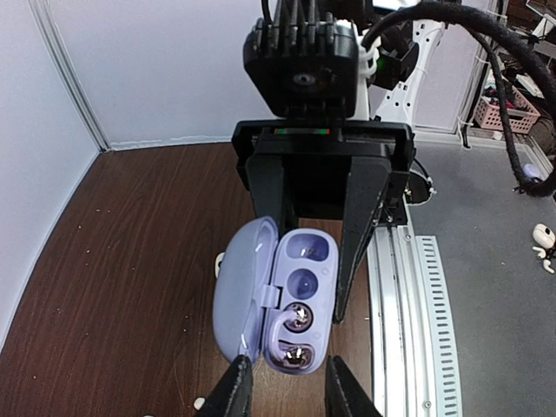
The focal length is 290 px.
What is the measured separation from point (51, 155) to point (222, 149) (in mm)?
459

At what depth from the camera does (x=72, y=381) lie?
34.3 centimetres

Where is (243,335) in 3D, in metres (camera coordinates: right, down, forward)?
(-0.015, 0.043, 0.100)

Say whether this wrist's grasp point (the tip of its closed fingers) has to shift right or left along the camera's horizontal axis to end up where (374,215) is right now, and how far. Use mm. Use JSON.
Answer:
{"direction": "right", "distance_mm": 41}

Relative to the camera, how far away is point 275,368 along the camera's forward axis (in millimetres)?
111

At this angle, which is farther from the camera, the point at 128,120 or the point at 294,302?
the point at 128,120

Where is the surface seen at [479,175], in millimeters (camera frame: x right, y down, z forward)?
(434, -93, 553)

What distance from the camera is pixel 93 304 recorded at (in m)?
0.434

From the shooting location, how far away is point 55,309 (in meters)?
0.426

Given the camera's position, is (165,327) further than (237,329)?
Yes

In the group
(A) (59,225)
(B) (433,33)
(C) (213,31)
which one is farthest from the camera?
(A) (59,225)

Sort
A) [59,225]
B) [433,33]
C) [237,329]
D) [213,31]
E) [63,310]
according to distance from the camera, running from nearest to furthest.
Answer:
[237,329] < [433,33] < [63,310] < [213,31] < [59,225]

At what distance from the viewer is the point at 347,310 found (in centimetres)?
40.6

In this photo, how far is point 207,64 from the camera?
58.7cm

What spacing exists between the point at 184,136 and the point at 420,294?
2.227ft

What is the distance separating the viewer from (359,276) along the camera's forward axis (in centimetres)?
43.9

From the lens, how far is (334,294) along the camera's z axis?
0.387 feet

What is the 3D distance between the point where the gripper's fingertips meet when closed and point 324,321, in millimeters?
27

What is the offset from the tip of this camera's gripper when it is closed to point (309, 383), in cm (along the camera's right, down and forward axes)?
(3.1, 16.8, 25.3)

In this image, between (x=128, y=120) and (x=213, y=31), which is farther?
(x=128, y=120)

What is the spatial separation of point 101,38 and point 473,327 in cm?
96.1

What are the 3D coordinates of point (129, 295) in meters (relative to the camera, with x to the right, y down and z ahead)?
(-0.268, 0.135, 0.443)

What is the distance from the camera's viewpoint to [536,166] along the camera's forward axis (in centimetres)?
55.6

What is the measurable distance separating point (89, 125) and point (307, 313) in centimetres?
88.2

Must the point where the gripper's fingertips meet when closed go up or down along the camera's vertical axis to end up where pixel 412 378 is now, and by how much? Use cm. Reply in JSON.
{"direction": "down", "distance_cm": 16.6}

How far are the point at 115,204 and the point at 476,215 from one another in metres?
0.765

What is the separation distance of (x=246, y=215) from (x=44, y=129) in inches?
22.60
